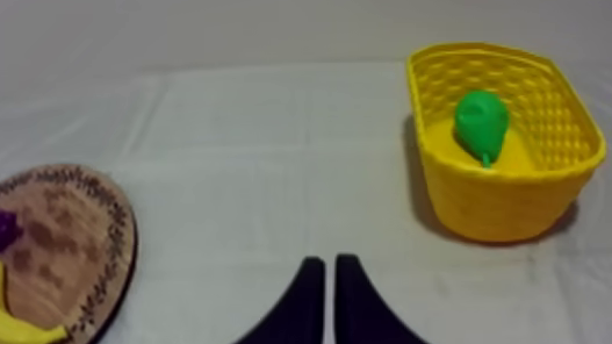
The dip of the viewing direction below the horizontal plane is 44 deg.
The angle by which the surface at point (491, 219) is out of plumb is 8 deg.
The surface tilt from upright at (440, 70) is 8 deg.
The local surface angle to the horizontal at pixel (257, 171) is 0 deg.
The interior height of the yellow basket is 98 mm.
